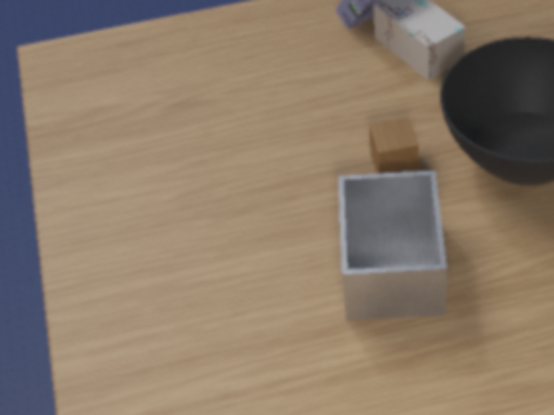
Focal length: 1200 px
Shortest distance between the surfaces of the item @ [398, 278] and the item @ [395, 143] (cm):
5.1
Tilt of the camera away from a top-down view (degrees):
42
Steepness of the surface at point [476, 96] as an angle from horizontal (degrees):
58
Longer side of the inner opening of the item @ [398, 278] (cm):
10.3
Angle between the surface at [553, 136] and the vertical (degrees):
90
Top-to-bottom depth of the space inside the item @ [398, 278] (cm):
6.0
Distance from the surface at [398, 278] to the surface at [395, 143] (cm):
17.3
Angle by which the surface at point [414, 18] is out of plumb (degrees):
90
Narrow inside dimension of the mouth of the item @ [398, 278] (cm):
7.8
